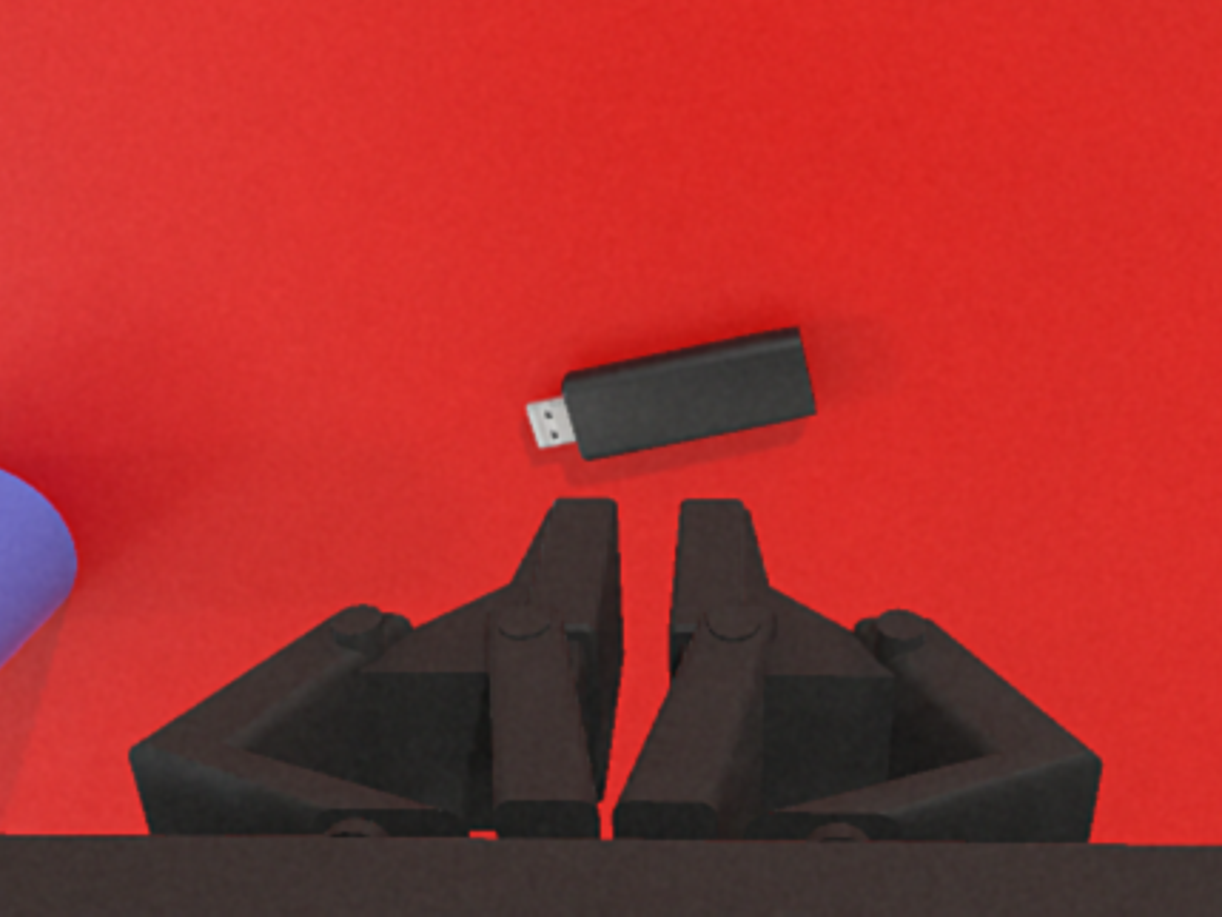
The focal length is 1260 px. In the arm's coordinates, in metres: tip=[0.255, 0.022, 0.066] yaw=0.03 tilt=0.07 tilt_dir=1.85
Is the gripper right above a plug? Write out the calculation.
Plug: pixel (679, 397)
Spot straight below the gripper: (684, 375)
Error right in the image ≈ 0.000 m
Error up in the image ≈ -0.004 m
Image right, in the arm's axes = (cos(yaw), sin(yaw)) = (cos(0.03), sin(0.03)) = (1.000, 0.030)
Image up, in the arm's axes = (-sin(yaw), cos(yaw)) = (-0.030, 1.000)
Move = error right × image right + error up × image up = 0.000 × (1.000, 0.030) + (-0.004) × (-0.030, 1.000) = (0.000, -0.004) m
Target = tip + move = (0.255, 0.022) + (0.000, -0.004) = (0.255, 0.018) m
Distance to move = √(0.000² + (-0.004)²) = 0.004 m
Lined up (within 0.02 m)? 0.004 < 0.02, so yes
